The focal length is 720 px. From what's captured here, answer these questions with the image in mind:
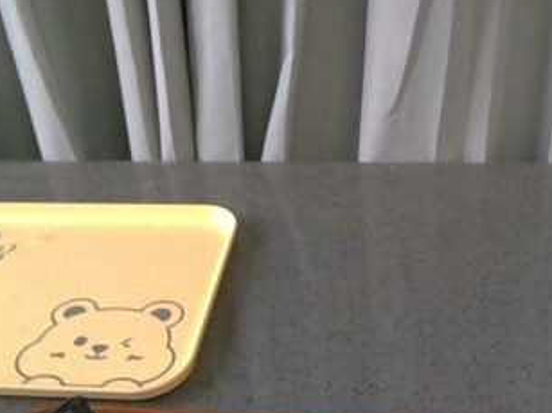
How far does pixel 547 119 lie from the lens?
67.7 cm

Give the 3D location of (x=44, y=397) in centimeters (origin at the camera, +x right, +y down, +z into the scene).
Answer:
(-14.4, 11.9, 44.8)

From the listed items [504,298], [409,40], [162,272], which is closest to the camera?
[504,298]

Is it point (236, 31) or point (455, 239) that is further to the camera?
point (236, 31)

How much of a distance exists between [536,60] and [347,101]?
18.0 cm

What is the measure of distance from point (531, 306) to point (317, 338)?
0.514 ft

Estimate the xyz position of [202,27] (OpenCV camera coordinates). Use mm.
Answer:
(-64, -159, 658)

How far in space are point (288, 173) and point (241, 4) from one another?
0.160 metres

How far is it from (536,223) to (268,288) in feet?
0.786

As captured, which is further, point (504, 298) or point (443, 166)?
point (443, 166)

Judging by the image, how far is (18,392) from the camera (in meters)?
0.446

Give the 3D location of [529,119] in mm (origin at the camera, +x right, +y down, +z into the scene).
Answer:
(246, -85, 685)

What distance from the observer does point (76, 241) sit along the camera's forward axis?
2.009ft

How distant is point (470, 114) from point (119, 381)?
411 mm

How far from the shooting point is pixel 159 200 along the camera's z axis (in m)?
0.668

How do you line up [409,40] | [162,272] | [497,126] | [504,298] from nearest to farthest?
[504,298], [162,272], [409,40], [497,126]

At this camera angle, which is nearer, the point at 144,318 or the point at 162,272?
the point at 144,318

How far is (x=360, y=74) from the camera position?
0.684m

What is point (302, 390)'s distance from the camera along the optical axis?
43.8 centimetres

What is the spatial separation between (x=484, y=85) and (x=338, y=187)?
0.164 meters

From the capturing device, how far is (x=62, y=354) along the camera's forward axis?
19.04 inches

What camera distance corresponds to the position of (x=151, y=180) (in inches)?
27.80

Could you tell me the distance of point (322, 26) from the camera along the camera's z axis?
66.2 centimetres
